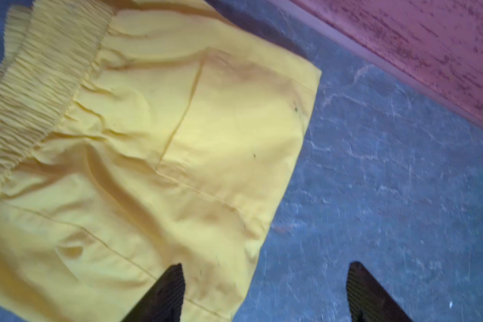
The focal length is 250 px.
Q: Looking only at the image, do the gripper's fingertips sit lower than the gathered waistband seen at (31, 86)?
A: Yes.
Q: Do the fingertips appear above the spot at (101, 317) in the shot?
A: Yes.
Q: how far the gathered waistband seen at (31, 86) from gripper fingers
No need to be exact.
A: 0.23 meters.
